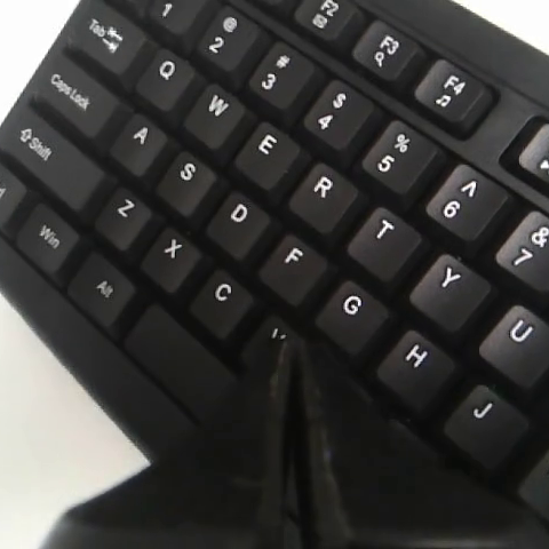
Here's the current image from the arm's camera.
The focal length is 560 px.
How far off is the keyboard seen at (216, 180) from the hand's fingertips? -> 6.4 centimeters, roughly.
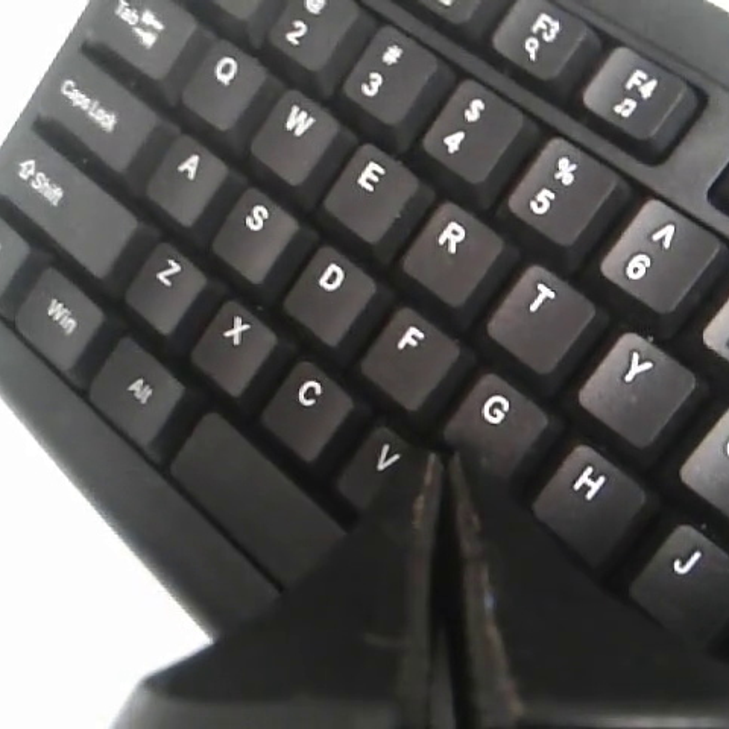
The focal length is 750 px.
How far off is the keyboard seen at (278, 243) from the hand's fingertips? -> 6.2 centimeters, roughly.
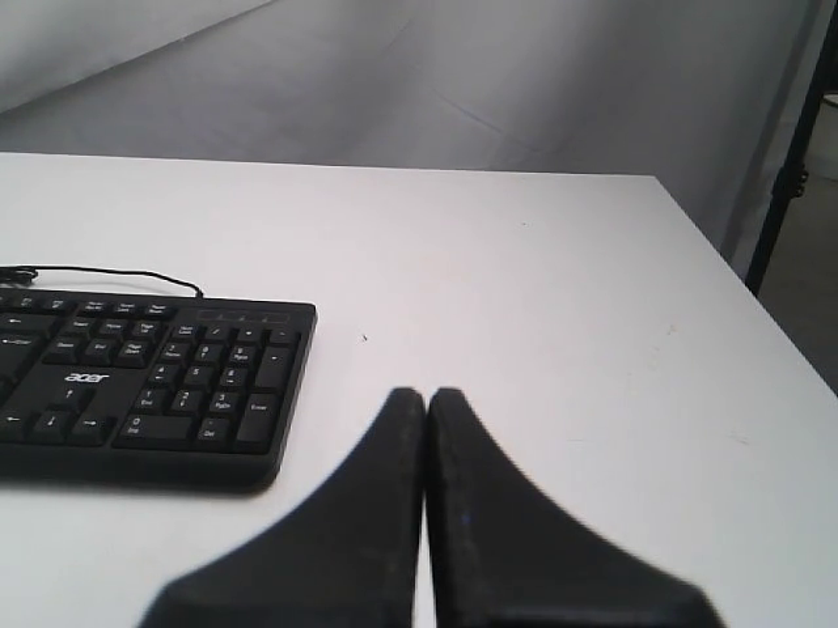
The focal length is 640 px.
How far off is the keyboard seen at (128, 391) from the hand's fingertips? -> 28.0 centimeters, roughly.
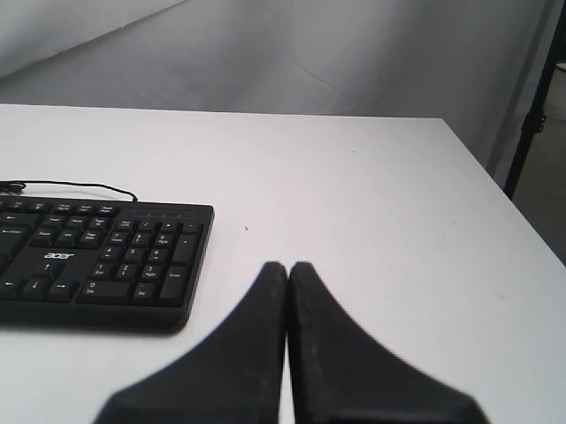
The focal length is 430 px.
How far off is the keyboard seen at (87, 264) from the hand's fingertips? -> 28.1 centimeters, roughly.
